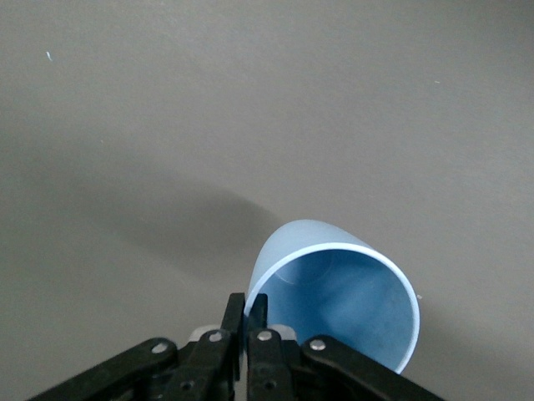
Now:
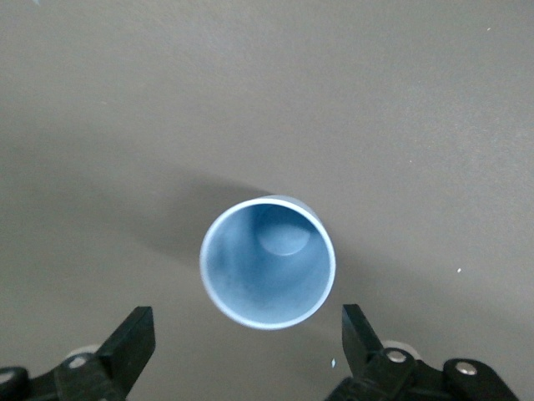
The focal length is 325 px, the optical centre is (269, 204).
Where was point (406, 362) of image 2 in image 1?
on the gripper
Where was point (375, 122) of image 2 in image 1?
[338, 163]
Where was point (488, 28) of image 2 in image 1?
[438, 83]
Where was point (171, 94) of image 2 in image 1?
[157, 135]
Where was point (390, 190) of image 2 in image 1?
[353, 224]
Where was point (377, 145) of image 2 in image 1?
[341, 183]
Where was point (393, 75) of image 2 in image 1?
[354, 122]
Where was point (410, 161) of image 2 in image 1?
[371, 198]
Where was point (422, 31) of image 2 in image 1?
[380, 84]
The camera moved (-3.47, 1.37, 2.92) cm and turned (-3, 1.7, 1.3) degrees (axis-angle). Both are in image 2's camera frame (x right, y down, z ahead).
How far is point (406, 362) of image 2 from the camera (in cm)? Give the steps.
Same point in image 1: it moves with the camera, so can't triangulate
Estimated depth ~ 10.2 cm
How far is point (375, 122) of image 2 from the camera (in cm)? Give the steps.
Same point in image 1: (338, 163)
Lens distortion: small
Without the rotation = (338, 163) rotated by (3, -1.7, -1.3) degrees = (327, 144)
Parallax in x = 327 - 375 = -48 px
Pixels from centre = 327 - 269 = 58 px
Depth = (focal length * move right - pixels from centre * move ahead) / parallax = (325 * (-3.47) - 58 * 2.92) / (-48) = (-1127.75 - 169.36) / (-48) = -1297.11 / (-48) = 27.0 cm
